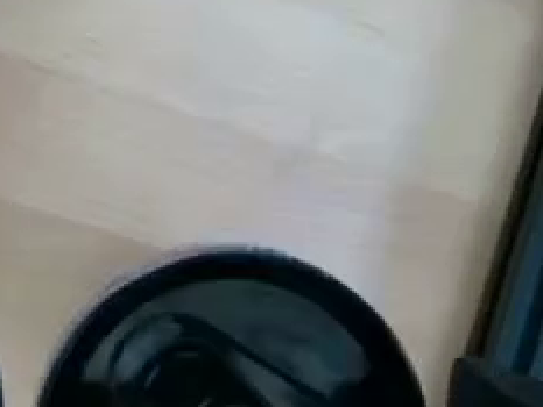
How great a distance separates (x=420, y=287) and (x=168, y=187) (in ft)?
0.304

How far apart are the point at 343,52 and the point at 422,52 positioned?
28mm

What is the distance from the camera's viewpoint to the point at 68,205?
248mm

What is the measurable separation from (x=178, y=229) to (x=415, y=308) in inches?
3.38

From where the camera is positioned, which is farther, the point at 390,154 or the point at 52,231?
the point at 390,154

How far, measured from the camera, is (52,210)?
0.247 m

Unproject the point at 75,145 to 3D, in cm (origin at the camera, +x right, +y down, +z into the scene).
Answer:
(-6.6, -1.9, 25.1)

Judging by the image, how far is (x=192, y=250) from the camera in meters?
0.254

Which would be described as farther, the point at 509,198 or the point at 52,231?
the point at 509,198

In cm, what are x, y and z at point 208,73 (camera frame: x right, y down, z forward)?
(-2.2, -4.4, 26.1)

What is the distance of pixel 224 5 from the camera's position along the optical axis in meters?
0.264

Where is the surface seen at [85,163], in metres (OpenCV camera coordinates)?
(-0.063, -0.013, 0.251)

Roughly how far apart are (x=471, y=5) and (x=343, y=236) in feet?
0.300

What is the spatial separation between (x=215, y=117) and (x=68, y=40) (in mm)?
56

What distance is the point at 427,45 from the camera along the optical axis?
276mm

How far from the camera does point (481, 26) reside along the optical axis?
28.0 cm

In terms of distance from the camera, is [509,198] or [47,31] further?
[509,198]

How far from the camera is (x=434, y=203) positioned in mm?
272

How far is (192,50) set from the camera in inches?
10.28

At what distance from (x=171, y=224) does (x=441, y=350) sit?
102mm

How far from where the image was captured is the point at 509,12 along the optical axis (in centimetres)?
28.2
